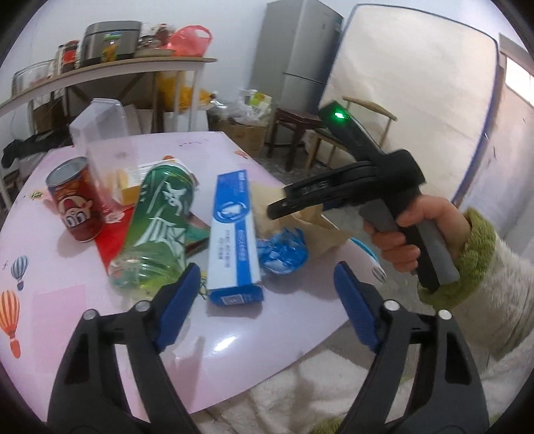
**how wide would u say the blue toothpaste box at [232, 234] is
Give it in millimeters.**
Approximately 46 mm

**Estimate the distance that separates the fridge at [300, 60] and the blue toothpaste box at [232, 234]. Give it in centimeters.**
Approximately 194.3 cm

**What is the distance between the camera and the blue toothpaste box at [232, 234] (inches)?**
Approximately 8.0 in

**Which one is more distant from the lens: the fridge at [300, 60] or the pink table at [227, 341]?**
The fridge

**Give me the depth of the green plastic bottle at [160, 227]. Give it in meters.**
Approximately 0.156 m

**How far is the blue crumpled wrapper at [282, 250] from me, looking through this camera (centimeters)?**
Approximately 20.0 cm

